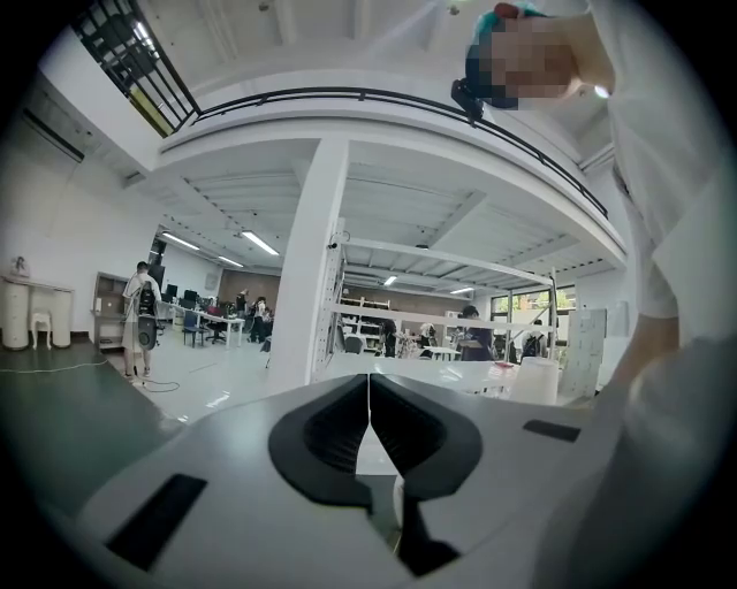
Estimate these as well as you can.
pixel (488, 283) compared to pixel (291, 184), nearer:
pixel (488, 283)
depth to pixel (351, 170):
1.66 m
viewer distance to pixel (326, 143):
1.03 m
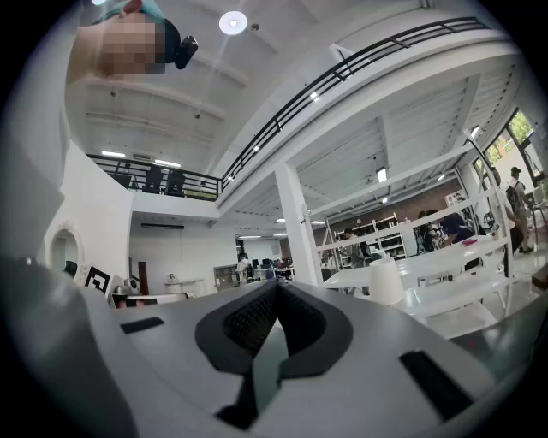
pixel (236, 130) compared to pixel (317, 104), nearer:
pixel (317, 104)
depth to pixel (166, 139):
3.92 m
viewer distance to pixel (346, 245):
1.17 m
